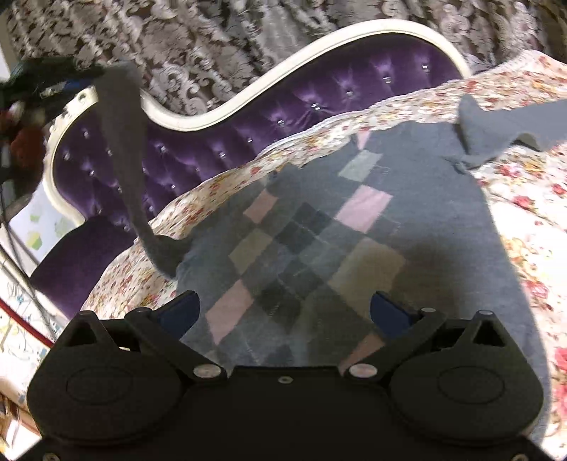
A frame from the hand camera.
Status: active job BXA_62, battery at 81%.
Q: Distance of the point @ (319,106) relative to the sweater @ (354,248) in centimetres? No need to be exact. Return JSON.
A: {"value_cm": 44}
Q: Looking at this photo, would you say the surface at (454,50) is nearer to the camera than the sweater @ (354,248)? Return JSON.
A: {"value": false}
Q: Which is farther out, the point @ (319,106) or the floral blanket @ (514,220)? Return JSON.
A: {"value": "point @ (319,106)"}
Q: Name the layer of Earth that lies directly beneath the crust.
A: The mantle
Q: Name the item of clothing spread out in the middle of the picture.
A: It is a grey sweater with a diamond pattern.
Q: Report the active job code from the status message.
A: BXA_62
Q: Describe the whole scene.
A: A grey argyle sweater is laid out on a floral bed cover, with a tufted purple headboard edged in cream behind it. Patterned curtains hang in the background. Black gripper fingers show at the bottom, and part of another robotic device is at the upper left, by one of the sleeves.
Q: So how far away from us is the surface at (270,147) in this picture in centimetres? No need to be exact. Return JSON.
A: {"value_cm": 61}
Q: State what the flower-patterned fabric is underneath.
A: The flower-patterned fabric is under the grey knitted garment.
